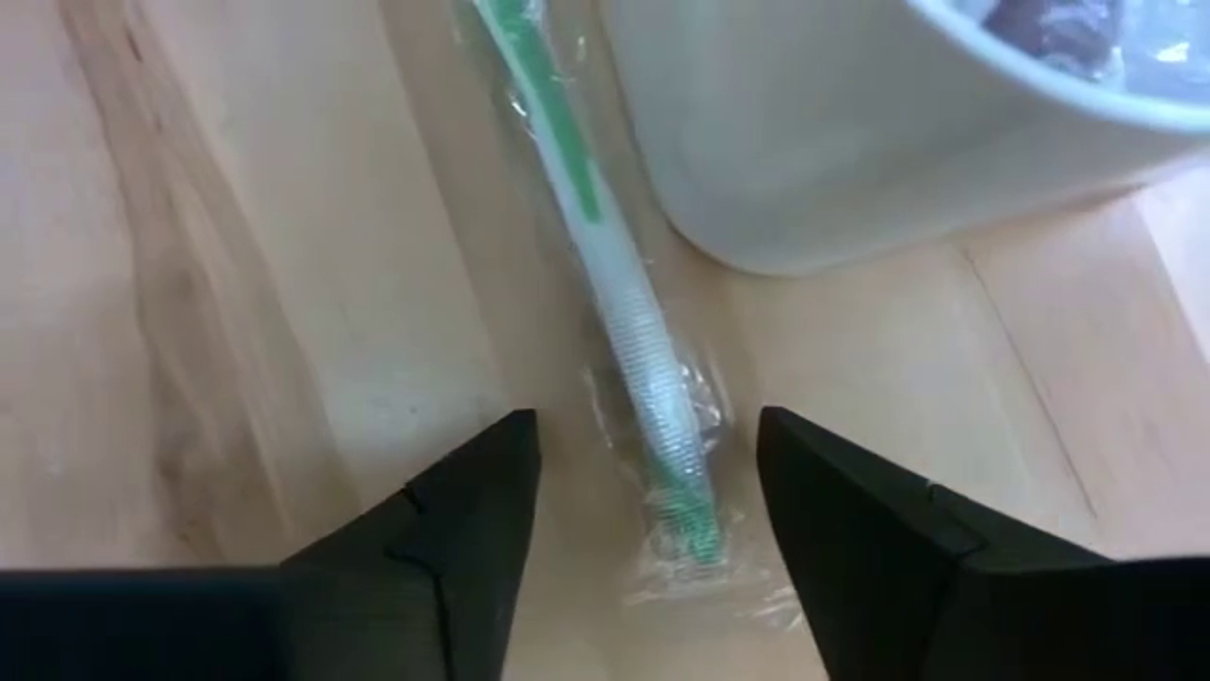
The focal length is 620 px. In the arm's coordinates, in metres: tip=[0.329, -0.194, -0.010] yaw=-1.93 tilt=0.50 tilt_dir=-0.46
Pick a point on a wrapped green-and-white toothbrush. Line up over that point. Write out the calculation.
Wrapped green-and-white toothbrush: pixel (624, 322)
Spot straight below the gripper: (661, 440)
Error right in the image: about -0.007 m
Error up in the image: about 0.020 m
Image right, in the arm's axes = (cos(yaw), sin(yaw)) = (cos(-1.93), sin(-1.93)) = (-0.352, -0.936)
Image up, in the arm's axes = (-sin(yaw), cos(yaw)) = (0.936, -0.352)
Move = error right * image right + error up * image up = -0.007 * (-0.352, -0.936) + 0.020 * (0.936, -0.352) = (0.021, 0.000) m
New position = tip + move = (0.329, -0.194) + (0.021, 0.000) = (0.350, -0.194) m
Distance to move = sqrt(0.021^2 + 0.000^2) = 0.021 m
Lined up already (within 0.02 m)? 0.021 >= 0.02, so no
